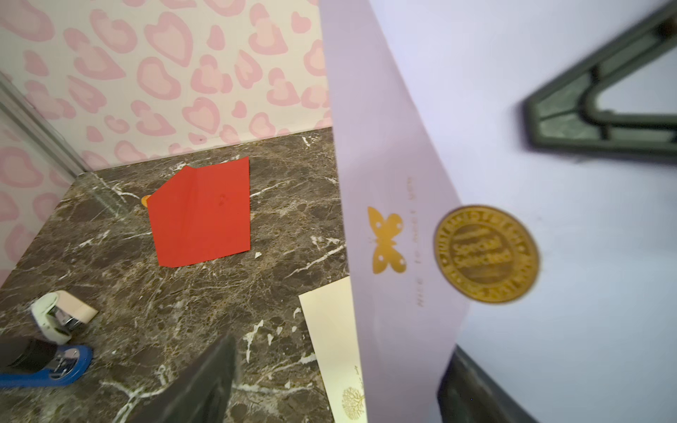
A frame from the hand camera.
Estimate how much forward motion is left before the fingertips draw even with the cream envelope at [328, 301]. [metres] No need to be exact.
Around 0.15m forward.

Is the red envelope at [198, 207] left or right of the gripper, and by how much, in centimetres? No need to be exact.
Approximately 22cm to the left.

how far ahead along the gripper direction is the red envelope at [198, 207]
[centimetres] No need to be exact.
That'd be 30cm.

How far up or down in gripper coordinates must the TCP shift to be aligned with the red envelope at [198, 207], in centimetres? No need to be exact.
Go 9cm down.

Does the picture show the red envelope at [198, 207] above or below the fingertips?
In the picture, the red envelope at [198, 207] is above the fingertips.

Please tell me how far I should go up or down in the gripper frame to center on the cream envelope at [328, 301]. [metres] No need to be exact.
Move 0.14m down.

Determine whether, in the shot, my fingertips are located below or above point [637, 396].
The fingertips appear above point [637, 396] in the shot.

